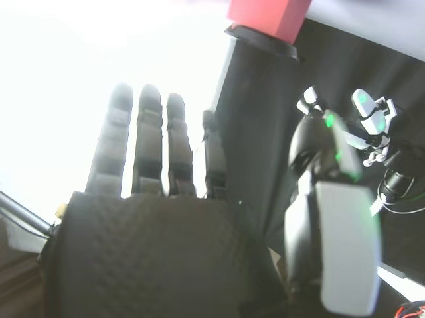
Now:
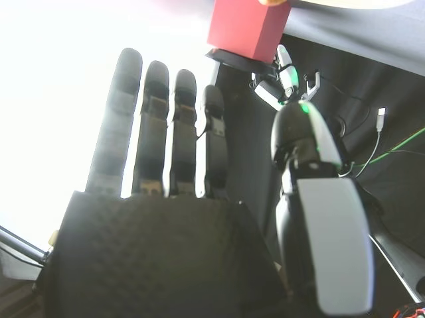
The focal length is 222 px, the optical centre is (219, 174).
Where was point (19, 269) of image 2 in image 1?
[24, 241]
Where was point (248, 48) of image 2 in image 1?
[271, 25]
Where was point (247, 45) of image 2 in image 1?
[269, 22]
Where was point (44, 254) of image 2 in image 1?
[49, 226]
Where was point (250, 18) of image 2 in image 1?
out of view
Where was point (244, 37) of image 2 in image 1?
[266, 14]
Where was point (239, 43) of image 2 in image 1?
[261, 20]
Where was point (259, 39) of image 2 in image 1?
[282, 16]
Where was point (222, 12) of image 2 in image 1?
out of view
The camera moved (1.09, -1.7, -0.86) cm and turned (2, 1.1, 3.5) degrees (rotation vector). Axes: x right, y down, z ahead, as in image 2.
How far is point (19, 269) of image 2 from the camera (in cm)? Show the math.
Same point in image 1: (24, 241)
Lens distortion: too large to triangulate
Estimated depth ≈ 41.2 cm
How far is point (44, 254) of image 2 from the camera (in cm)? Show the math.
Same point in image 1: (49, 226)
Lens distortion: too large to triangulate
Estimated depth ≈ 37.8 cm
